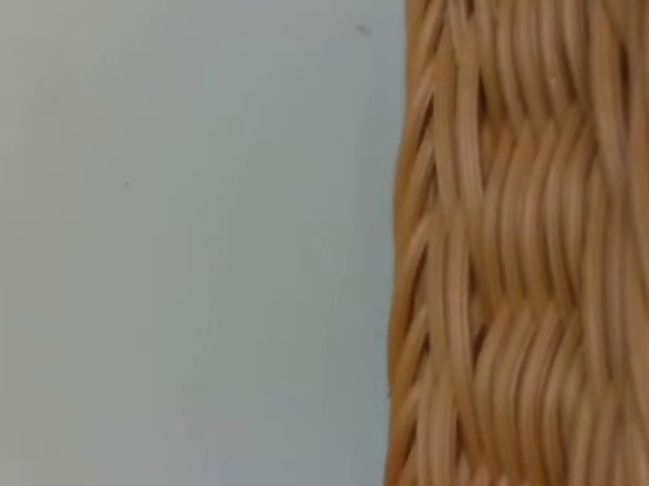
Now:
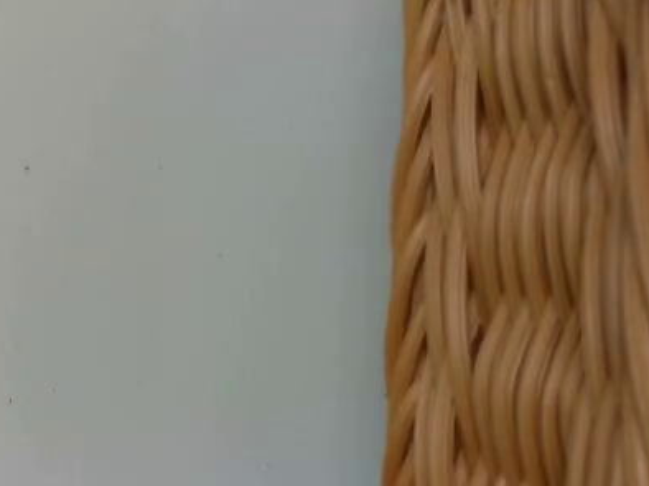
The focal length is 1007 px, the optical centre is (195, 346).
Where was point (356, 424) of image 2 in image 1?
[284, 344]
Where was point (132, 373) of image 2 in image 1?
[49, 314]
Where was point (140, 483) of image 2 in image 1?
[69, 422]
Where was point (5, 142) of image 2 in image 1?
out of view
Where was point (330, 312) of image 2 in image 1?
[246, 235]
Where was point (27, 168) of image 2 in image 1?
out of view
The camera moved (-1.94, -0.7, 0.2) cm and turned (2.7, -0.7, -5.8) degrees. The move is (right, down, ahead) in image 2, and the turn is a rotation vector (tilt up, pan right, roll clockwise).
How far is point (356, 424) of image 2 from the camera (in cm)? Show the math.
In image 1: (284, 344)
Lens distortion: small
Corrected for the turn = (284, 344) rotated by (-2.7, 0.7, 5.8) degrees = (294, 401)
Disparity in x = 294 - 356 = -62 px
Pixels from centre = 294 - 195 = 99 px
Depth = (focal length · move right - pixels from centre · move ahead) / disparity = (1007 · (-1.94) - 99 · 0.2) / (-62) = (-1953.58 - 19.8) / (-62) = -1973.38 / (-62) = 31.8 cm
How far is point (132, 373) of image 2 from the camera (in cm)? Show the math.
In image 1: (49, 314)
Lens distortion: small
Corrected for the turn = (49, 314) rotated by (-2.7, 0.7, 5.8) degrees = (63, 347)
Disparity in x = 63 - 132 = -69 px
Pixels from centre = 63 - 195 = -132 px
Depth = (focal length · move right - pixels from centre · move ahead) / disparity = (1007 · (-1.94) - (-132) · 0.2) / (-69) = (-1953.58 - (-26.4)) / (-69) = -1927.18 / (-69) = 27.9 cm
